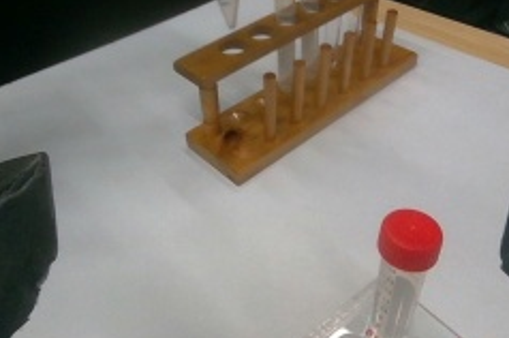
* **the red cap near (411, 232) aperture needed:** 2.0 centimeters
